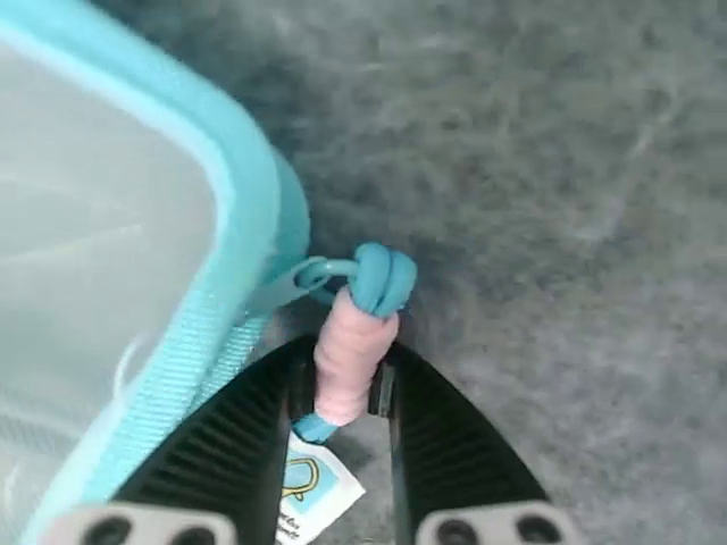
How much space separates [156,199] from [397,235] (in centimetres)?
5.5

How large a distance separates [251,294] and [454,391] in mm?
47

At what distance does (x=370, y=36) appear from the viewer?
0.099 m

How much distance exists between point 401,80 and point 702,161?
6.3 centimetres

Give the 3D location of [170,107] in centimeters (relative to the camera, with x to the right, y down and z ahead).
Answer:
(-4.0, -3.3, 10.2)

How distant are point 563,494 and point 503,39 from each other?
0.113 m

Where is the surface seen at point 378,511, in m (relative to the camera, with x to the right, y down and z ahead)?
(0.001, 0.066, 0.142)

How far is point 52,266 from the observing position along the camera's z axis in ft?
0.404

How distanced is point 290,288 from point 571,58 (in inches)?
2.80

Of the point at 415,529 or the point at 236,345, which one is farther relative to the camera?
the point at 236,345

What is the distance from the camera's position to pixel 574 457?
0.429 ft

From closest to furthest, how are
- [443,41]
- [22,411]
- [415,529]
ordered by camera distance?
[415,529]
[443,41]
[22,411]

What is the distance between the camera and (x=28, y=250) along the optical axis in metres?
0.122

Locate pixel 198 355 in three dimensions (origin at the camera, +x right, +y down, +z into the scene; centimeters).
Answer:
(-3.7, 1.7, 10.8)

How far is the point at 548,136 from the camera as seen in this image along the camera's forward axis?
10.4 centimetres

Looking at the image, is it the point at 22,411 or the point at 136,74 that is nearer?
the point at 136,74

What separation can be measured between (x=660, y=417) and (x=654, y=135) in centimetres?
6.8

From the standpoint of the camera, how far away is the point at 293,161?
10.9cm

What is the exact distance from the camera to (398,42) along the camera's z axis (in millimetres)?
100

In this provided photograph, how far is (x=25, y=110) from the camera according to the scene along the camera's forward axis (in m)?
0.110

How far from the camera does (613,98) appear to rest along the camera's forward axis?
3.95 inches

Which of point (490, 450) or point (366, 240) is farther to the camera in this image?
point (366, 240)

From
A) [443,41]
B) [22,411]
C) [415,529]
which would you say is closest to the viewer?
[415,529]
